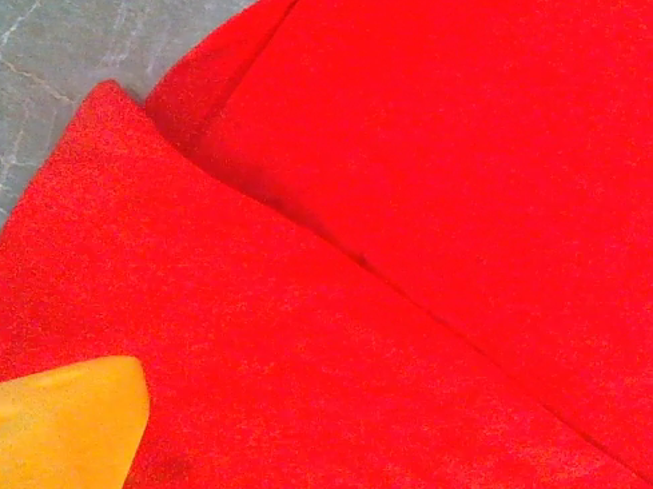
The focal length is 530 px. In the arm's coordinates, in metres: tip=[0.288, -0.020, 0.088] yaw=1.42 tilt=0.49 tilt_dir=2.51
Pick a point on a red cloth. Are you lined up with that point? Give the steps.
Red cloth: at (540, 106)
Going straight down, the gripper lands at: (348, 280)
Error right in the image ≈ 0.067 m
Error up in the image ≈ 0.056 m
Image right, in the arm's axes = (cos(yaw), sin(yaw)) = (cos(1.42), sin(1.42)) = (0.150, 0.989)
Image up, in the arm's axes = (-sin(yaw), cos(yaw)) = (-0.989, 0.150)
Move = error right × image right + error up × image up = 0.067 × (0.150, 0.989) + 0.056 × (-0.989, 0.150) = (-0.045, 0.075) m
Goal = tip + move = (0.288, -0.020) + (-0.045, 0.075) = (0.243, 0.055) m
Distance to move = √((-0.045)² + 0.075²) = 0.087 m
Lined up (within 0.02 m)? 0.087 ≥ 0.02, so no
